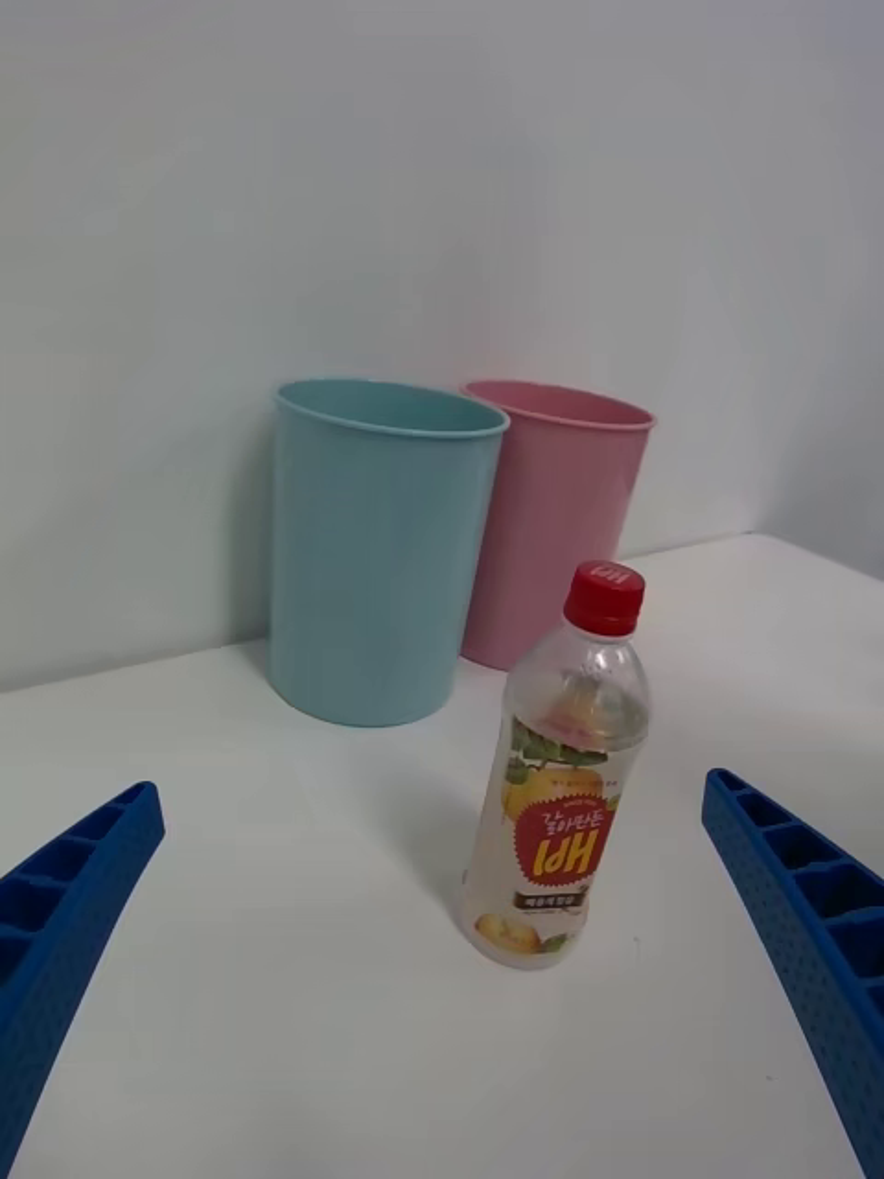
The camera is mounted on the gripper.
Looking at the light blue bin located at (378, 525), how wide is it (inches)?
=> 5.7 inches
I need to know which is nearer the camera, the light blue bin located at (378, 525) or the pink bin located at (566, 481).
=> The light blue bin
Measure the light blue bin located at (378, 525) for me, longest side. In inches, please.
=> 10.4 inches
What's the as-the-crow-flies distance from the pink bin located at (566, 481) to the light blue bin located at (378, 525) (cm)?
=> 16.6 centimeters
